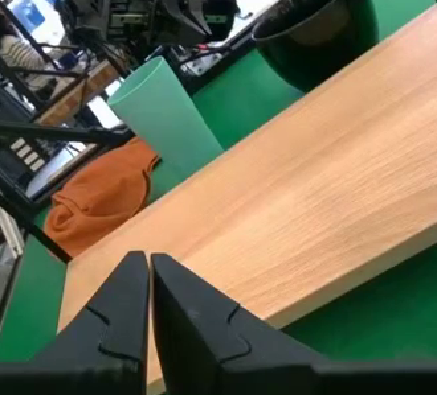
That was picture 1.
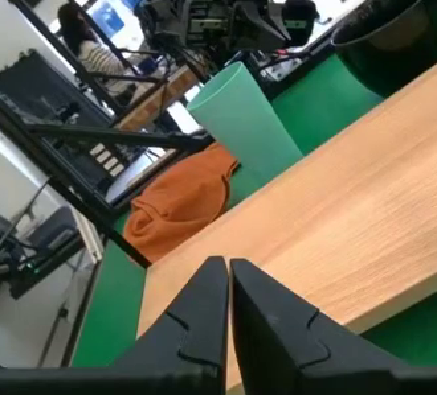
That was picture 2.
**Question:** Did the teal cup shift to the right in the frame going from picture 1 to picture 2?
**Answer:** yes

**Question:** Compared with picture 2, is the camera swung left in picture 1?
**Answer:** no

